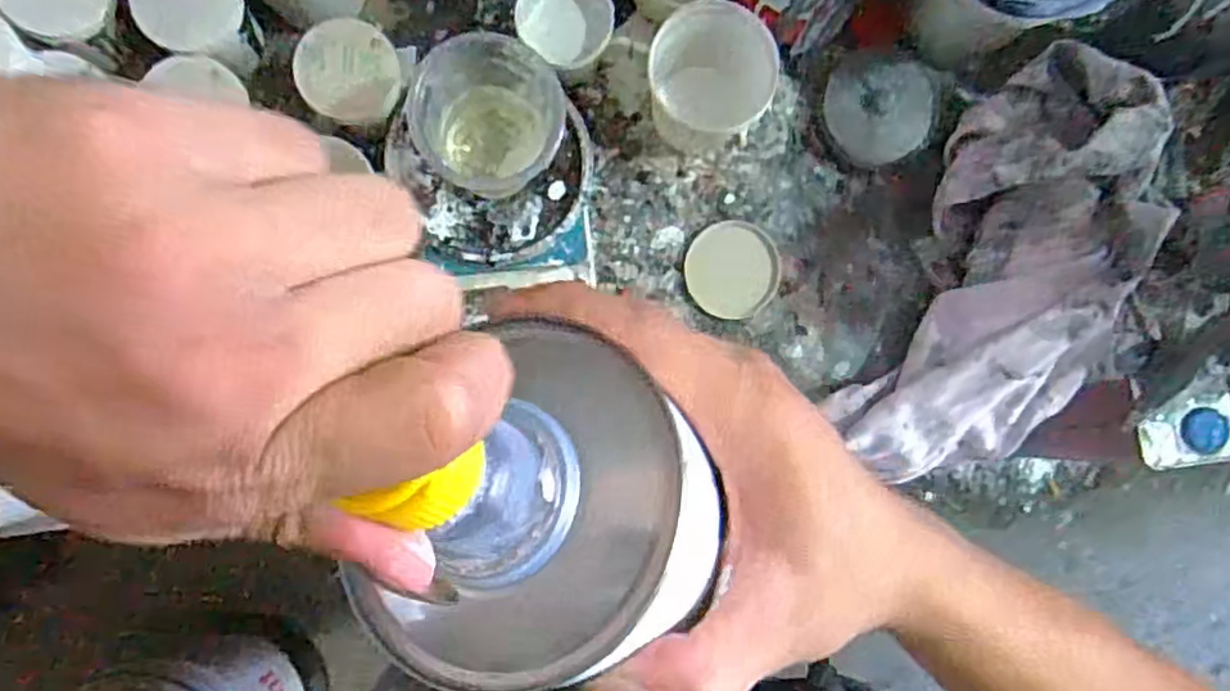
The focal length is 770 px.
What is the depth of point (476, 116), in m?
0.499
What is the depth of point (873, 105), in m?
0.625
